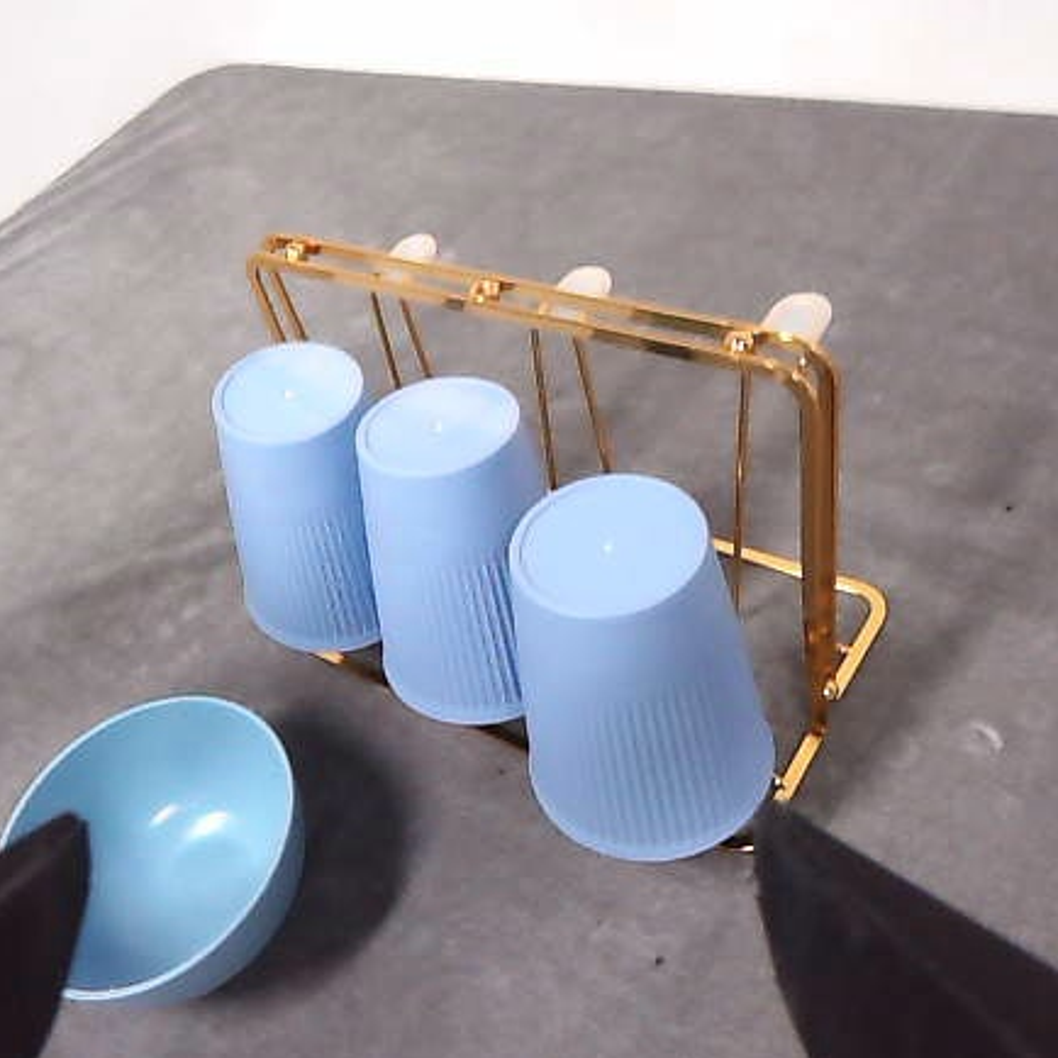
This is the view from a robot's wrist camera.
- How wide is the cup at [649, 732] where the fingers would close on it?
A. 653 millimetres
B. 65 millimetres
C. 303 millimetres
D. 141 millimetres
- B
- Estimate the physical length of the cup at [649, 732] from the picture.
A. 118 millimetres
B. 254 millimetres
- A
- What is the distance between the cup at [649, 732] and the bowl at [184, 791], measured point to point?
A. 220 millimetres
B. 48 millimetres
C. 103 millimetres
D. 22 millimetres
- A
